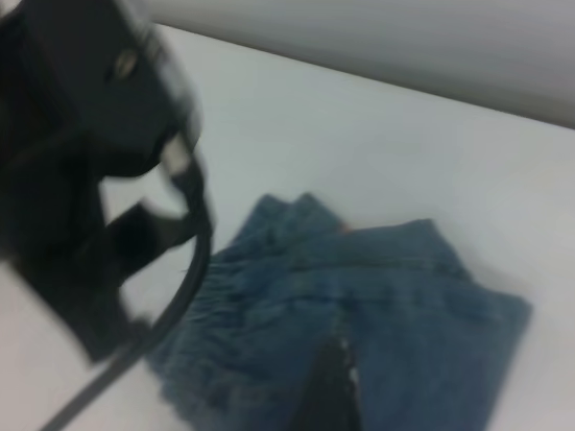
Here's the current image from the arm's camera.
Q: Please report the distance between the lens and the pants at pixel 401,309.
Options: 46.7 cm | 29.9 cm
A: 46.7 cm
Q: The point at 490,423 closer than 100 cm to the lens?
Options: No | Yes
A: Yes
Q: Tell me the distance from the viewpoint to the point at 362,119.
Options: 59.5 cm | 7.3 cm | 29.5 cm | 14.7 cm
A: 59.5 cm
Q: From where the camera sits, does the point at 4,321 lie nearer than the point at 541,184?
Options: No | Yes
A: No
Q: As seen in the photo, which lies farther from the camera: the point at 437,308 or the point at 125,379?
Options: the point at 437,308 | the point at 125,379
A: the point at 125,379
